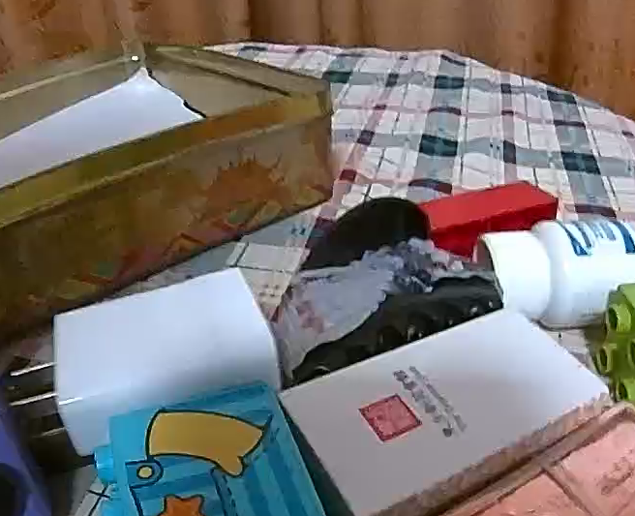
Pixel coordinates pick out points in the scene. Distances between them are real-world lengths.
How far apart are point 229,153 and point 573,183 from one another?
0.18 metres

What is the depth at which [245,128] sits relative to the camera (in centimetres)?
22.3

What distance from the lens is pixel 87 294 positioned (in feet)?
0.67

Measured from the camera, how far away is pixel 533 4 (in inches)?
21.36

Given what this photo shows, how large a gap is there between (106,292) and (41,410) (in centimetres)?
8.2

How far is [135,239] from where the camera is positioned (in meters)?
0.21

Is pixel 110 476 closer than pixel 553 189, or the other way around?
pixel 110 476

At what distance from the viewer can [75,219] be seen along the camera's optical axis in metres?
0.19

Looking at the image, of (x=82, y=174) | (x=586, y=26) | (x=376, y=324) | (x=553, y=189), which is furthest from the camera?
(x=586, y=26)

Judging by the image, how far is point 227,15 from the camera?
2.172 ft

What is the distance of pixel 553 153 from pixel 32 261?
0.890 ft

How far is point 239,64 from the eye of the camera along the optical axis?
0.993 ft

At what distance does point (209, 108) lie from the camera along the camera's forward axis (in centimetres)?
34.1

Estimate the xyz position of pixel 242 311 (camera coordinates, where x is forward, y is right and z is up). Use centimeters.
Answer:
(14.4, -1.8, -1.3)

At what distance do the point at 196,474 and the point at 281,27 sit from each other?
25.26 inches

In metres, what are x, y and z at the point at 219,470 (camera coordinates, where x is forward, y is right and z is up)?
(0.110, -0.019, -0.041)

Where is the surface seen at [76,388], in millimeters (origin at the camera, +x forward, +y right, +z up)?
(124, -54, -28)

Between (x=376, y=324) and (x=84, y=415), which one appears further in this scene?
(x=376, y=324)

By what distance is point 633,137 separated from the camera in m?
0.34

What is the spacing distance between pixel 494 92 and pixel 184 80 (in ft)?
0.67

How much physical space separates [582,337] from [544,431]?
7.1 cm

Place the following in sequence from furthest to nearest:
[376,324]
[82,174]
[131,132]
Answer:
[131,132]
[82,174]
[376,324]

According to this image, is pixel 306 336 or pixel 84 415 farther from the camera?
pixel 306 336
